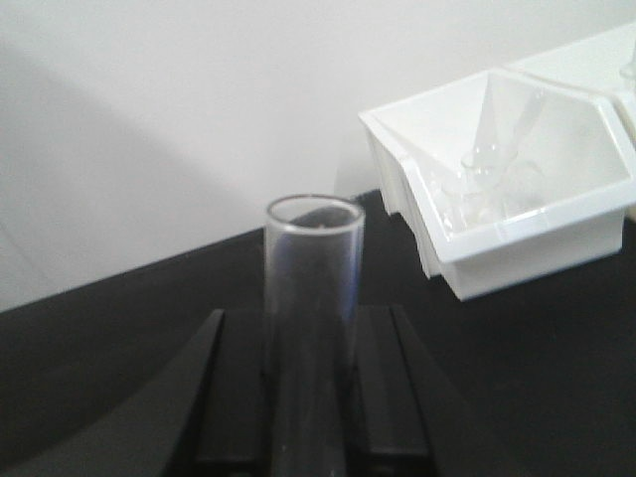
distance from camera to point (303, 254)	0.088 meters
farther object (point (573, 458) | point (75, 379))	point (75, 379)
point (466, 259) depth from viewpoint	0.364 meters
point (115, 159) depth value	0.587 meters
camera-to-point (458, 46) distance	0.568 meters
